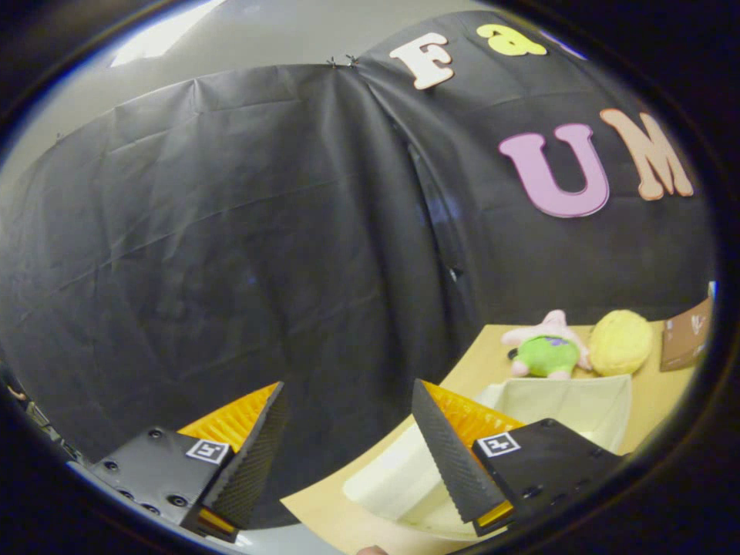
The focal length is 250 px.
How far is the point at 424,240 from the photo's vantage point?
794 millimetres

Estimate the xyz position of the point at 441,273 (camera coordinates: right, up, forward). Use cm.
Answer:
(24.8, 1.8, 85.4)

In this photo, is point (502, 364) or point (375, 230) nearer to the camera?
point (502, 364)

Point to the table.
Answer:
(654, 393)

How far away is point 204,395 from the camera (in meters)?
0.422

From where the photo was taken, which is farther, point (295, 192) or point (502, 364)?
point (295, 192)

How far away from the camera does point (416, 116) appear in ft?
2.479

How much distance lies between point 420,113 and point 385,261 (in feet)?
2.187

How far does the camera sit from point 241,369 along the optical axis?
48.0cm

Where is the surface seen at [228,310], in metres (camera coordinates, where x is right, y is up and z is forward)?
(-0.303, -0.079, 0.480)

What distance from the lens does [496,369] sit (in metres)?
0.504

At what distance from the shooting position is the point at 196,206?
1.470 ft

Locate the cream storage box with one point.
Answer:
(570, 408)

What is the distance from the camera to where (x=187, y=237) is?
17.20 inches

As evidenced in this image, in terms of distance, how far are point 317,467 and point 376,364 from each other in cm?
43.9

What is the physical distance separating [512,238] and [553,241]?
0.455 feet

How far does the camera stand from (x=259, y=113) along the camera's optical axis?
0.531 meters

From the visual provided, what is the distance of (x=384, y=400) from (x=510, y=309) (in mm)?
535

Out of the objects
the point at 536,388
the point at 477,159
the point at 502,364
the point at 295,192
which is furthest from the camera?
the point at 477,159
